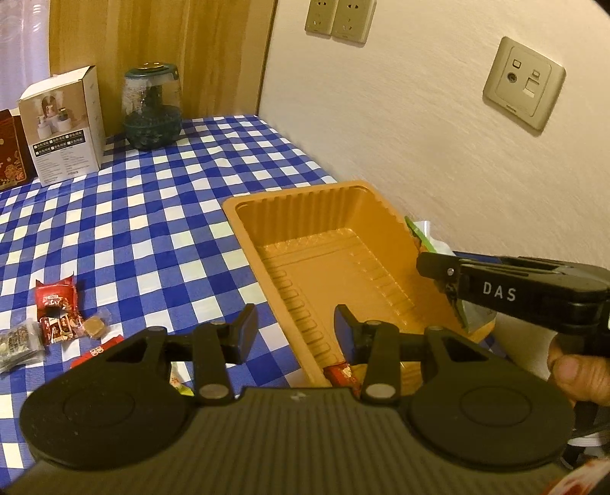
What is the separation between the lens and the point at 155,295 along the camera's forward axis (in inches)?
11.19

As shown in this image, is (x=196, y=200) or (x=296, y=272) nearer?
(x=296, y=272)

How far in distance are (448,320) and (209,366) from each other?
1.007ft

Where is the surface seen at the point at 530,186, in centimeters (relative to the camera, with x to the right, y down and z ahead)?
(26.4, -6.1, 23.5)

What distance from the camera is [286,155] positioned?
0.555 m

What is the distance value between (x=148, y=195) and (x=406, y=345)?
1.403 ft

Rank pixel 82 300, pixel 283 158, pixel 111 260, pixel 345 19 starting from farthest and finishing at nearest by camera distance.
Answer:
pixel 283 158 > pixel 345 19 > pixel 111 260 > pixel 82 300

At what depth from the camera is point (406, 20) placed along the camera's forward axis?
29.0 centimetres

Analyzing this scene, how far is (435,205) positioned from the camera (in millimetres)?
360

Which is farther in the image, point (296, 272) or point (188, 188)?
point (188, 188)

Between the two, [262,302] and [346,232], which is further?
[346,232]

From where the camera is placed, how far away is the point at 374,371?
0.222 feet

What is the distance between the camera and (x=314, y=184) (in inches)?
19.49

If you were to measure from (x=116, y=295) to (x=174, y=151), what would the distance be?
13.16 inches

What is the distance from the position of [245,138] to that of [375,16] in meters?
0.368

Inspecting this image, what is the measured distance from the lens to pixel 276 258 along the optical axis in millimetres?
353

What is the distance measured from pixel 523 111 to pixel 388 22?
238mm

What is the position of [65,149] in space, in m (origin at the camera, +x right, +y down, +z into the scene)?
(-0.408, -0.160, 0.357)

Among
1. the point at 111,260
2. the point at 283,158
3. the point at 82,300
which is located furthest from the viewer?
the point at 283,158

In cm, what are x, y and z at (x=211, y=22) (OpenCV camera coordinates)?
(-18.5, -47.7, 46.5)

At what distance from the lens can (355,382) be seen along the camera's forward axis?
0.237m

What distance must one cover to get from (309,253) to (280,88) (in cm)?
43.3

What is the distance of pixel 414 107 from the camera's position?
34.1 centimetres
